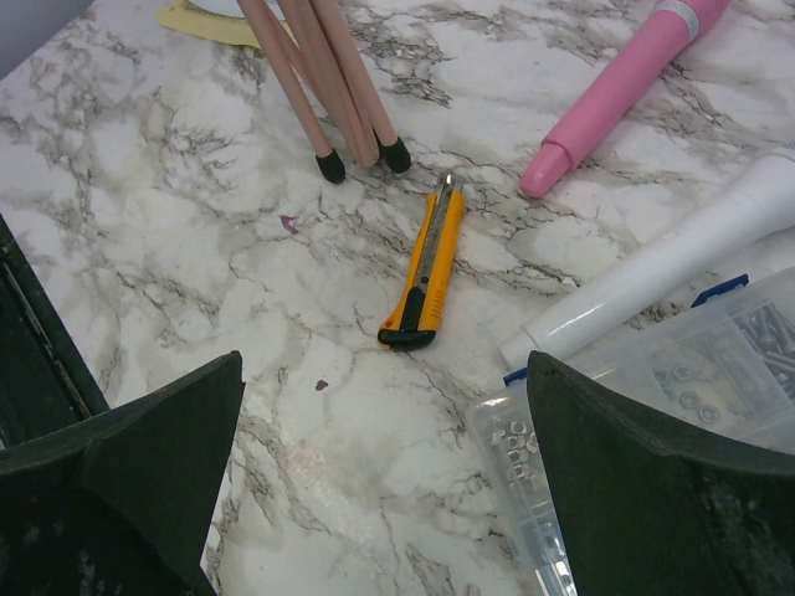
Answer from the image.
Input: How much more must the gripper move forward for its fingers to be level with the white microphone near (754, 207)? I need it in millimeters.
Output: 140 millimeters
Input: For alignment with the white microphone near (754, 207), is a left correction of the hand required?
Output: no
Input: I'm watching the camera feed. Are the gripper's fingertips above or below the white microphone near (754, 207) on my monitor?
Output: below
